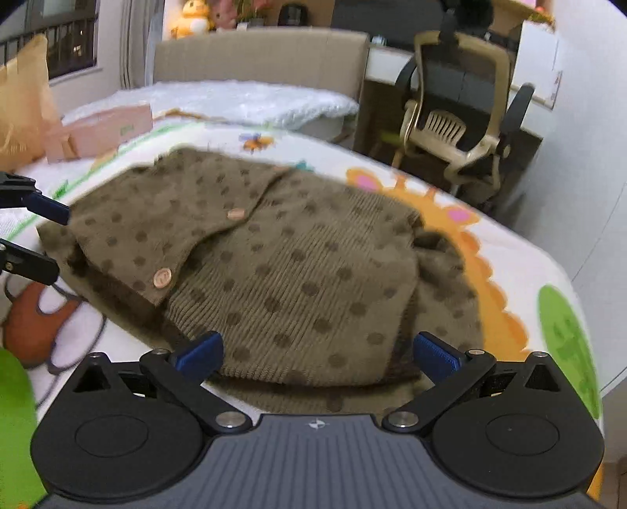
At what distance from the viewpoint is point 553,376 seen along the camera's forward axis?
61 mm

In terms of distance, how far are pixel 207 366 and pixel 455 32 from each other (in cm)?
117.2

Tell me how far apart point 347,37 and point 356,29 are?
0.37 meters

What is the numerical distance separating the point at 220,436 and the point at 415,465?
0.04 m

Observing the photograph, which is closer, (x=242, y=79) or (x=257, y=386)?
(x=257, y=386)

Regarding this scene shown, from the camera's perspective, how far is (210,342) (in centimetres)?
10.8

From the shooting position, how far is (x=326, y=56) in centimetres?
112.2

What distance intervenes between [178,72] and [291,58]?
0.82 meters

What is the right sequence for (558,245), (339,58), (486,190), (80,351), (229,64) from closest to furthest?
1. (80,351)
2. (558,245)
3. (486,190)
4. (339,58)
5. (229,64)

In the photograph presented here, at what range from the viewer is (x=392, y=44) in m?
1.27

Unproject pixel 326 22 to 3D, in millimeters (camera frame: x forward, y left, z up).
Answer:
(1402, -53, 1563)

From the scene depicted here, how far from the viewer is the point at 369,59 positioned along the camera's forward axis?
1211 mm

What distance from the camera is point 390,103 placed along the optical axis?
1.23m

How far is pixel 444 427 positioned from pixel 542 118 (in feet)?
5.19

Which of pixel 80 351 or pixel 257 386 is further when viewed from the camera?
pixel 80 351

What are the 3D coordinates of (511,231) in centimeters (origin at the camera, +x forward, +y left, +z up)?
(128.2, -100.9, 17.5)

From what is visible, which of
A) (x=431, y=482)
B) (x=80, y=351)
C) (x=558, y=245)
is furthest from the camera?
(x=558, y=245)

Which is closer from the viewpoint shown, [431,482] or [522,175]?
[431,482]

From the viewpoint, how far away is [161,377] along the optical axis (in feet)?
0.23

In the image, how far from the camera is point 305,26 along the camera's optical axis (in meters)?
1.46

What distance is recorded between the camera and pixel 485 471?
0.121 feet

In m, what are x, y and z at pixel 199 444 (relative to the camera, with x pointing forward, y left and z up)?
(0.047, 0.024, -0.035)

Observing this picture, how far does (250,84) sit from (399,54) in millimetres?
779
